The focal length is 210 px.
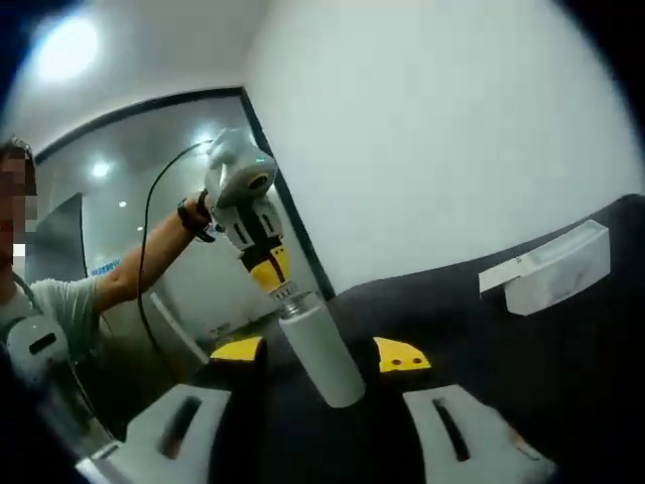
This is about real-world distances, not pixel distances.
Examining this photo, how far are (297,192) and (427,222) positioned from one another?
0.723 metres

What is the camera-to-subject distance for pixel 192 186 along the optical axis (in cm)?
95.4

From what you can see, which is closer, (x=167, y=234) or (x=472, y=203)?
(x=167, y=234)

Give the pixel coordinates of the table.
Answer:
(564, 373)

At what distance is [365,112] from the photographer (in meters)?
0.645

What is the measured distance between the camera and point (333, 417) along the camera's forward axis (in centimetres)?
20.2

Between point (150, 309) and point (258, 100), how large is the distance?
4.533 ft

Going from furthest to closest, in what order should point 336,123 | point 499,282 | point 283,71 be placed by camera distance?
1. point 283,71
2. point 336,123
3. point 499,282

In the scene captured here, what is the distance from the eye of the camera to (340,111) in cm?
72.5

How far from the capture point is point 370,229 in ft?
2.688

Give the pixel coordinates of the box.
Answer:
[549,269]

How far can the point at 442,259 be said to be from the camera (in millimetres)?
607

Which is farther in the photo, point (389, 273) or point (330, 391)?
point (389, 273)

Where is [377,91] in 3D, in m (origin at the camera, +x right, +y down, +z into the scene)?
(0.190, -0.513, 0.574)

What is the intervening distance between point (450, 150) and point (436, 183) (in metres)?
0.110

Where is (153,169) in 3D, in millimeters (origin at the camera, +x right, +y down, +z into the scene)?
(-927, -394, 848)

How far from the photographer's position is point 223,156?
187mm

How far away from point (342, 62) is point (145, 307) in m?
1.354

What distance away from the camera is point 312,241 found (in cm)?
116.0
